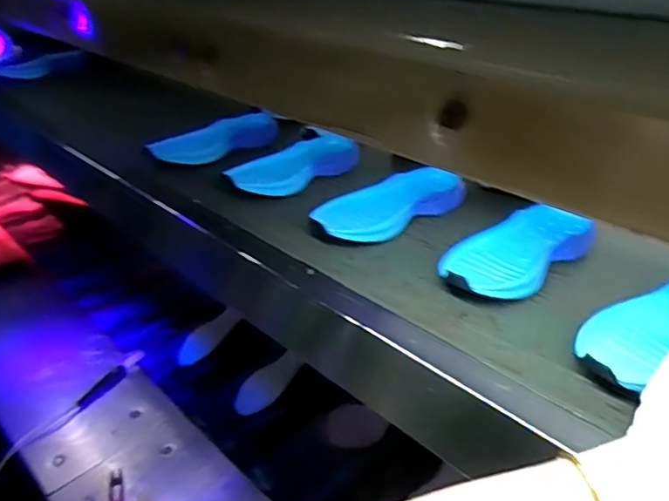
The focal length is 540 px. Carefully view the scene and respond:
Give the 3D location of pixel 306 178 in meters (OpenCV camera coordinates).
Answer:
(-0.043, -0.112, 0.835)

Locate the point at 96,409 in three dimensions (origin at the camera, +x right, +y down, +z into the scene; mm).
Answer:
(-432, 289, 985)

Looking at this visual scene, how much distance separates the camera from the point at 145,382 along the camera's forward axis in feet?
3.398

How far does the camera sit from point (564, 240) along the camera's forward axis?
0.633m

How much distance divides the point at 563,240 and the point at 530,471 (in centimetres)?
34.4

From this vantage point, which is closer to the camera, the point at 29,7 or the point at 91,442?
the point at 29,7

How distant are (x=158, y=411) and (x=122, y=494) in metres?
0.188

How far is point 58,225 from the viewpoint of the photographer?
184.1 centimetres

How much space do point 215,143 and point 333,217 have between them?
310 millimetres

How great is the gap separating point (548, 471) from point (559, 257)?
32.7 cm

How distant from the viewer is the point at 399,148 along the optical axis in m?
0.292

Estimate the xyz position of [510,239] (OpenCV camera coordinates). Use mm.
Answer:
(202, -13, 627)

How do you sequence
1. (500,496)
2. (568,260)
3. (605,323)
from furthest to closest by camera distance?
(568,260), (605,323), (500,496)

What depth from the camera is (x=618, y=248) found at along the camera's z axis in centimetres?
67.0

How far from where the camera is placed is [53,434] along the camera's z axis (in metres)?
0.937

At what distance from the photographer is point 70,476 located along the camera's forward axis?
91.6 centimetres

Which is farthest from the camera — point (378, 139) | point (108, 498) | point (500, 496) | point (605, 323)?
point (108, 498)

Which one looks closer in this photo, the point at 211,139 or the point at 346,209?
the point at 346,209

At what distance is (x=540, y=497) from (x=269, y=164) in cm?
57.9

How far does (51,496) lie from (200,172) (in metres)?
0.573

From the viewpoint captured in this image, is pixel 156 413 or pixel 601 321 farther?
pixel 156 413

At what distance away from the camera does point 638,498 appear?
13.53 inches

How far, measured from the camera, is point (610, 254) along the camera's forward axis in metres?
0.663
